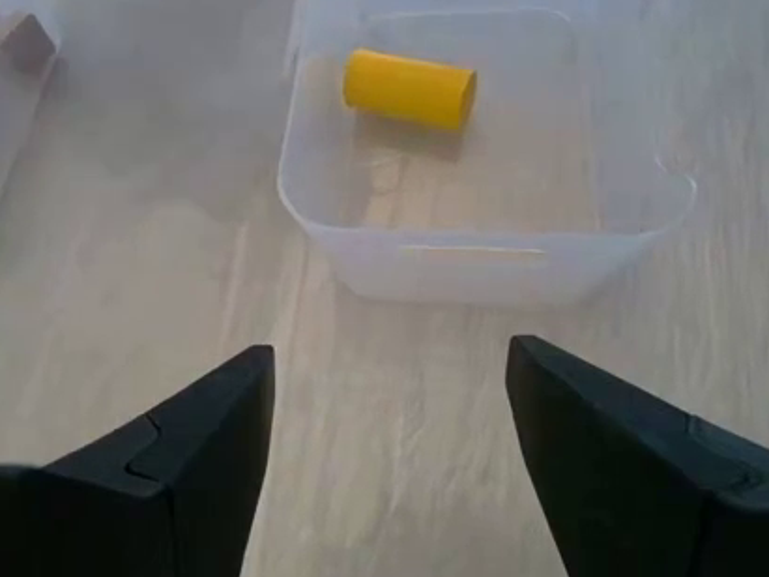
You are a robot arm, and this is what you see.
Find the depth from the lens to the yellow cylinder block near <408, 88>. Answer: 29.1 cm.
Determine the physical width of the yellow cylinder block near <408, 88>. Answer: 2.9 cm.
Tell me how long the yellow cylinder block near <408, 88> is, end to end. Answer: 6.3 cm.
